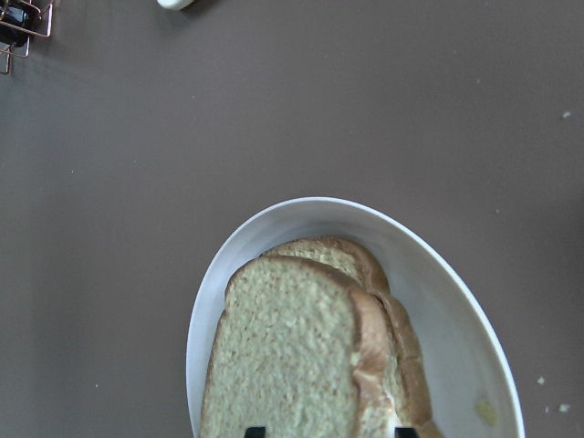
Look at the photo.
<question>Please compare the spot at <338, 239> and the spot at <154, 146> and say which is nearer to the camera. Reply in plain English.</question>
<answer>The closer one is the spot at <338, 239>.</answer>
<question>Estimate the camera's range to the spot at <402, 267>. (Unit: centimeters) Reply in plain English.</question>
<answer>About 20.0 cm.</answer>
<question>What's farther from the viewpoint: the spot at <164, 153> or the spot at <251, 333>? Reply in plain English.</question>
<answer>I'd go with the spot at <164, 153>.</answer>
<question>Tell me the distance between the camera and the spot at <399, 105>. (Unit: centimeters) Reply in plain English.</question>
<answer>Its depth is about 21.8 cm.</answer>
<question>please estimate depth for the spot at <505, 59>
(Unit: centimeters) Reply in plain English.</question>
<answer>Its depth is about 18.5 cm.</answer>
